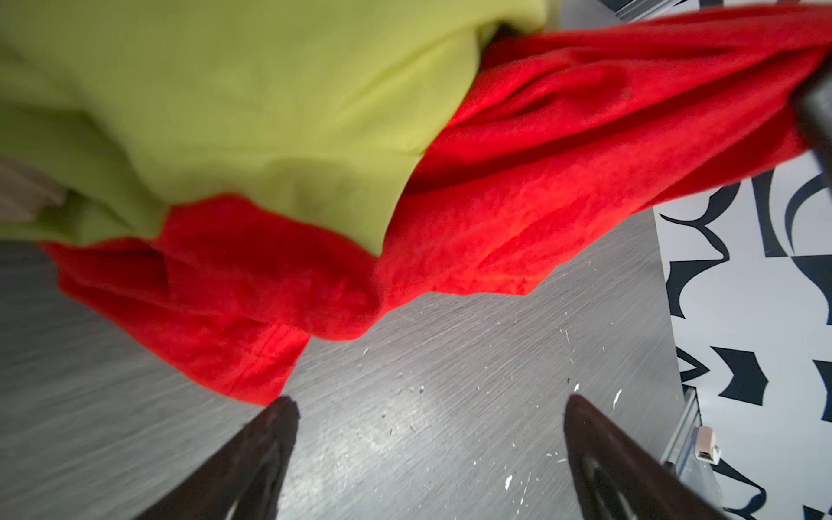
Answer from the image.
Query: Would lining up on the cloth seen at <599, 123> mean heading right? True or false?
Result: true
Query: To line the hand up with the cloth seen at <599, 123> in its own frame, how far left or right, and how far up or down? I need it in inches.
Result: 2.5 right, 3.1 up
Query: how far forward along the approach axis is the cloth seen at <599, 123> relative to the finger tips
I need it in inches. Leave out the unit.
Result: 1.9
